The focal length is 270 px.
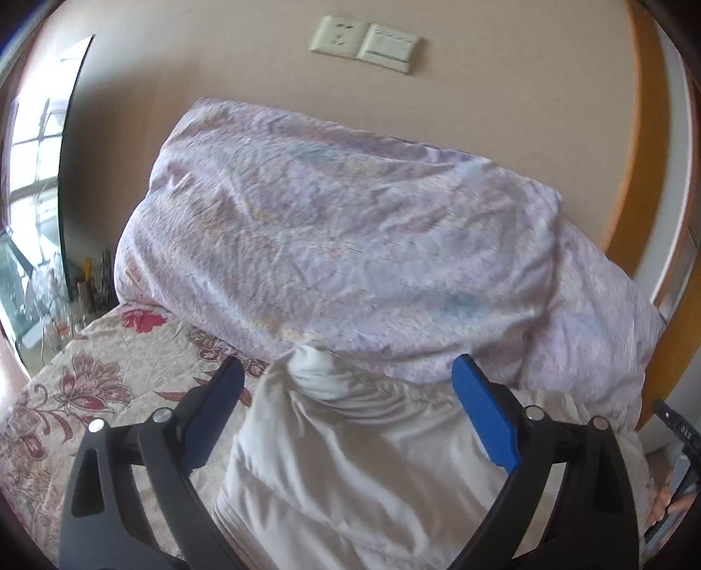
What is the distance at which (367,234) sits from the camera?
1.012 feet

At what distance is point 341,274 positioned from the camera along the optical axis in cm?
30.4

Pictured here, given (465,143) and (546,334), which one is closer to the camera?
(546,334)

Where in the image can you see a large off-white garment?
[350, 460]

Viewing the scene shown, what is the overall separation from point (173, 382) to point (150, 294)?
129 mm

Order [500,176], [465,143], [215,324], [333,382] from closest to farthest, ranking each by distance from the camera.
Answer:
[333,382]
[215,324]
[500,176]
[465,143]

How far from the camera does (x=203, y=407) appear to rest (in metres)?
0.069

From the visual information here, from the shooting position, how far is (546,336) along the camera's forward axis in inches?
13.02

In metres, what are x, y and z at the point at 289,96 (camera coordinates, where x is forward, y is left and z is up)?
(0.366, 0.102, 0.324)

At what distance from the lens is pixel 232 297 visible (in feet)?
0.924

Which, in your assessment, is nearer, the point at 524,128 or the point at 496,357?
the point at 496,357

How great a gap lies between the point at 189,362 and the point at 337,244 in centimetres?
22.5

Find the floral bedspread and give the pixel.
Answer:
(88, 386)

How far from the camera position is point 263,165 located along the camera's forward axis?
29.3cm

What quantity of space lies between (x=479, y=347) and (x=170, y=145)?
0.534m

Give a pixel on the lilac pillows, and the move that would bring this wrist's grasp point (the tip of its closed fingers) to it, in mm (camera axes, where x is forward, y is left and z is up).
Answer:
(342,245), offset (179, 8, 83)

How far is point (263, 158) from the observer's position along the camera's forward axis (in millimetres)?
294

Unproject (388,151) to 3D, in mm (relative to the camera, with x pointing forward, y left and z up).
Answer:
(326, -53, 181)

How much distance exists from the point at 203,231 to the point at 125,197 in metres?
0.448

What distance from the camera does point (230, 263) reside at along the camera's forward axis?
293 millimetres
